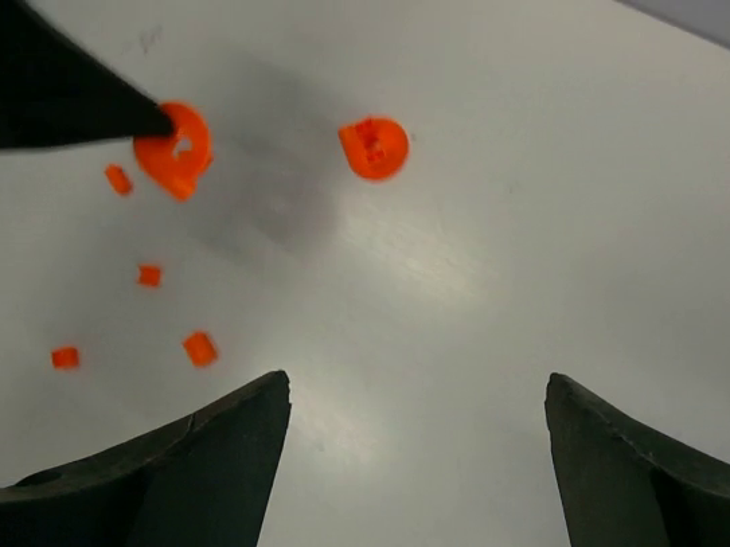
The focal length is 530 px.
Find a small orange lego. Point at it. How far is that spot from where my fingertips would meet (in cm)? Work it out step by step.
Where the fingertips would meet: at (415, 385), depth ≈ 14.9 cm
Small orange lego: at (200, 348), depth ≈ 40.5 cm
Forward = object depth − fingertip depth = 40.5 − 14.9 = 25.6 cm
Right of the fingertips ≈ -17.4 cm
Down from the fingertips ≈ 0.4 cm
Straight-line distance = √(forward² + right² + down²) = √(25.6² + (-17.4)² + 0.4²) = 31.0 cm
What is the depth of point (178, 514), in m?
0.09
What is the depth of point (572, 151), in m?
0.36
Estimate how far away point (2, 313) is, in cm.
45.0
